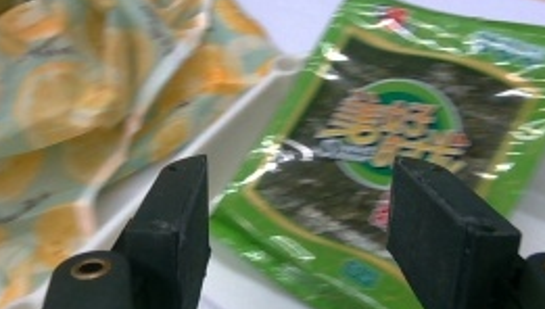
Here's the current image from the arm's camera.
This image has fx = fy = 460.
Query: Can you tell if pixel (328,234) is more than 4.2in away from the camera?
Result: Yep.
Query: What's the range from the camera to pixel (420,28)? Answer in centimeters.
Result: 20cm.
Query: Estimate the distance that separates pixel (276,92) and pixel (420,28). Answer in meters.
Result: 0.07m.
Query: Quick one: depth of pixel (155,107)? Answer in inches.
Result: 9in.
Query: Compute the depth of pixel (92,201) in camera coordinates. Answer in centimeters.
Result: 20cm.
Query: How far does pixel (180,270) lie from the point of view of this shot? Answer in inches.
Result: 3in.
